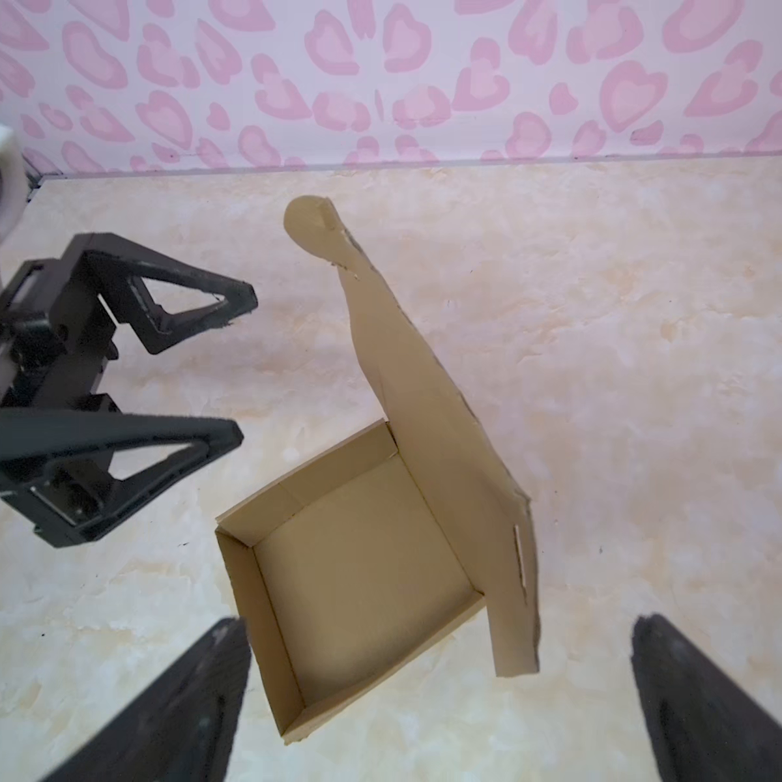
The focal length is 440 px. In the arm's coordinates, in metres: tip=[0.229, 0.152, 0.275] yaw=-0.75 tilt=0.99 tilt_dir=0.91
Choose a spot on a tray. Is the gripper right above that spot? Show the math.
Tray: at (363, 561)
Where the gripper would land: (480, 654)
Gap right in the image ≈ -0.093 m
Gap up in the image ≈ 0.065 m
Image right, in the arm's axes = (cos(yaw), sin(yaw)) = (cos(-0.75), sin(-0.75)) = (0.732, -0.682)
Image up, in the arm's axes = (-sin(yaw), cos(yaw)) = (0.682, 0.732)
Move = gap right × image right + gap up × image up = -0.093 × (0.732, -0.682) + 0.065 × (0.682, 0.732) = (-0.024, 0.111) m
Goal = tip + move = (0.229, 0.152) + (-0.024, 0.111) = (0.205, 0.263) m
Distance to move = √((-0.024)² + 0.111²) = 0.114 m
Lined up (within 0.02 m)? 0.114 ≥ 0.02, so no
